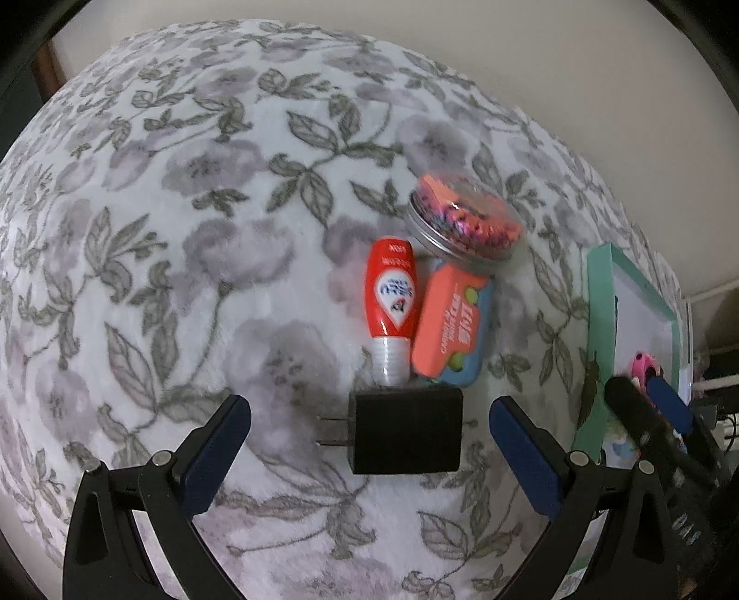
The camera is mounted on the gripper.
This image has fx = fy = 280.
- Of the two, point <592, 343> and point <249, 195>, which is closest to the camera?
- Point <249, 195>.
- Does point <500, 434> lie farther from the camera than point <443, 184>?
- No.
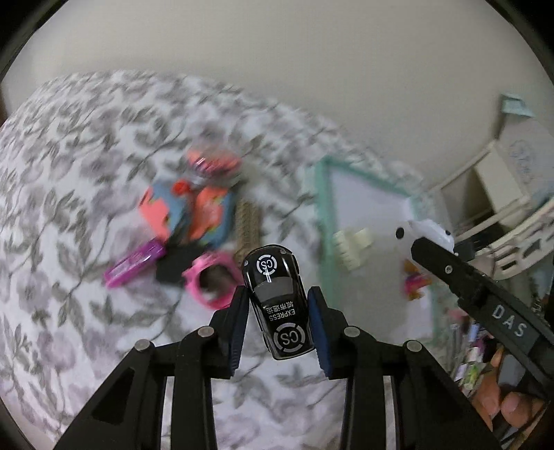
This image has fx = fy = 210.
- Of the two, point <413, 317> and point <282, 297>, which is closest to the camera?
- Point <282, 297>.
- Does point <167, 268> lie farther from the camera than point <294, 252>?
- No.
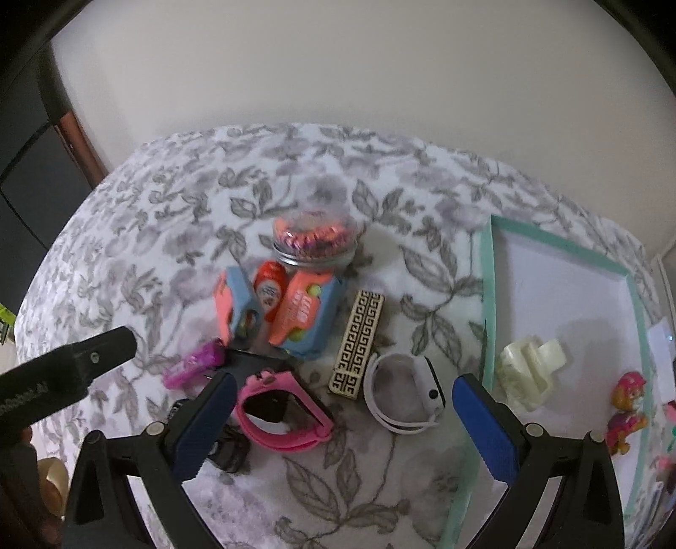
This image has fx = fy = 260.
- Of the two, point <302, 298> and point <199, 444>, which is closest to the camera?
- Point <199, 444>.
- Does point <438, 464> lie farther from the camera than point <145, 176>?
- No.
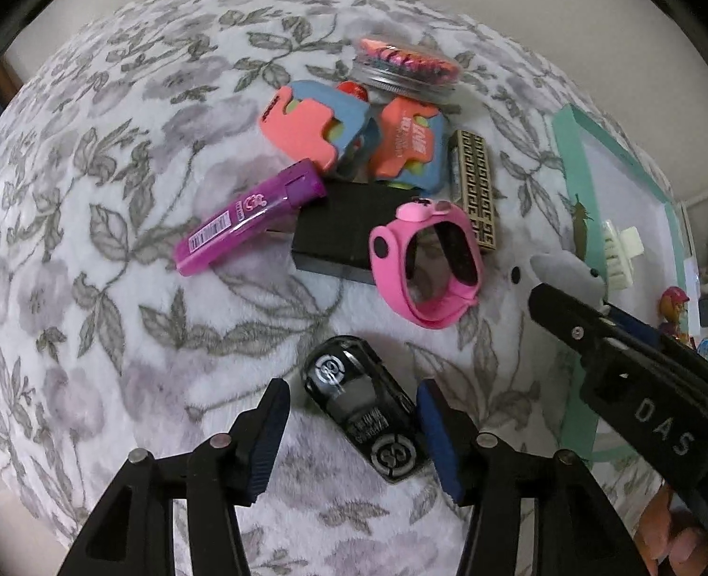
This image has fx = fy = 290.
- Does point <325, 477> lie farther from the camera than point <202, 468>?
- Yes.
